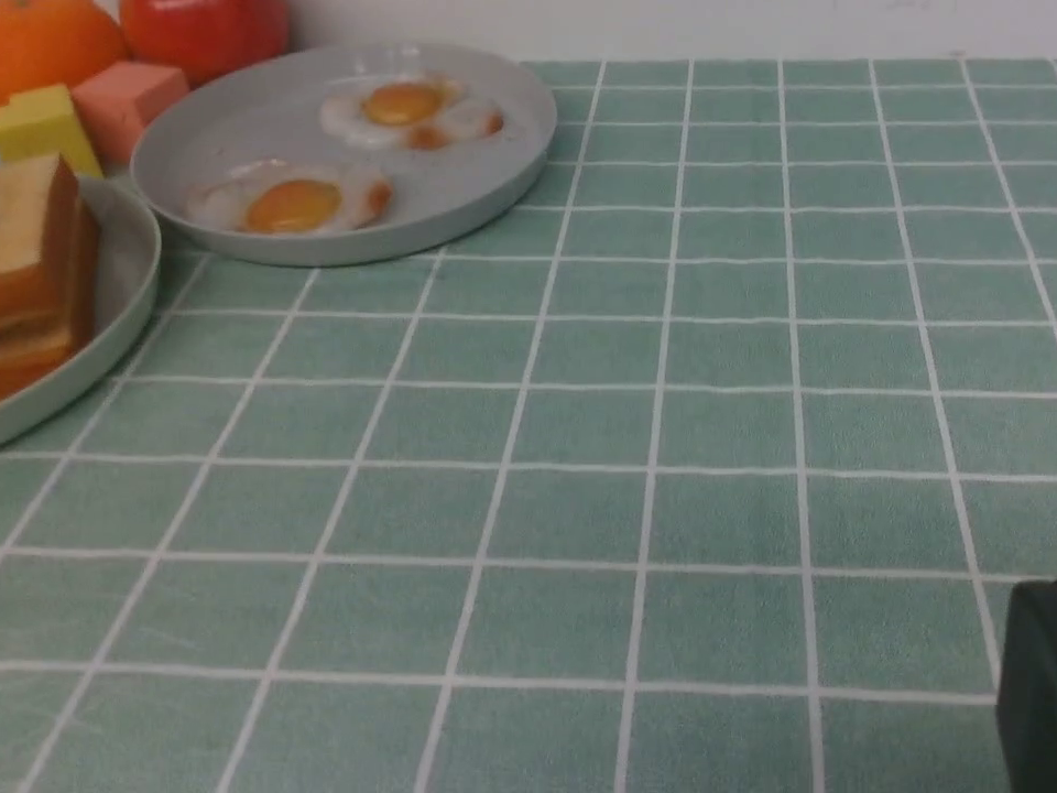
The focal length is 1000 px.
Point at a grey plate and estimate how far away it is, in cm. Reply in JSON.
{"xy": [243, 119], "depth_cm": 49.9}
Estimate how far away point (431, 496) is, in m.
0.320
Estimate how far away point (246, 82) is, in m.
0.504
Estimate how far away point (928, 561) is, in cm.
29.3
